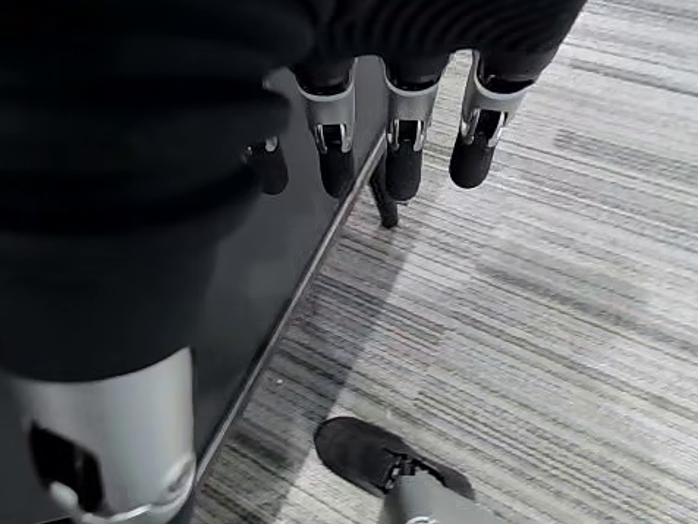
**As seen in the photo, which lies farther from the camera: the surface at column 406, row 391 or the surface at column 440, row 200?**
the surface at column 440, row 200

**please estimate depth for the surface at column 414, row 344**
~58.7 cm

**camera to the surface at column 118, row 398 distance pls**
~6.8 cm

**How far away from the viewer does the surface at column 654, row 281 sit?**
~55.2 cm

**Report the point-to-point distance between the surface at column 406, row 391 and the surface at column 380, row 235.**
~22.0 cm

